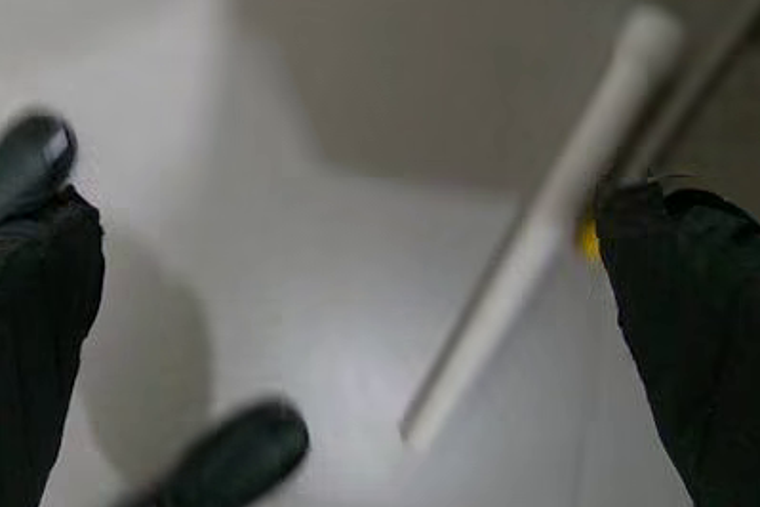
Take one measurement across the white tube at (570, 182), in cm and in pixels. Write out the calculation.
Physical size ~ 41.6 cm
Edge pixels: (422, 448), (665, 14)
Size in pixels = sqrt((665 - 422)**2 + (448 - 14)**2) = 497 px
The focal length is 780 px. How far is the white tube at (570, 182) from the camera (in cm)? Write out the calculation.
Distance from the camera = focal length * physical size / size in pixels = 780 * 41.6 / 497 = 65.3 cm
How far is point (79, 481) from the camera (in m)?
0.65
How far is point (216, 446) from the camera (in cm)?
64.3
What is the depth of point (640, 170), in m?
0.62
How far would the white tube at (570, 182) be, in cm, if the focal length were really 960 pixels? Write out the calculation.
Distance from the camera = focal length * physical size / size in pixels = 960 * 41.6 / 497 = 80.4 cm
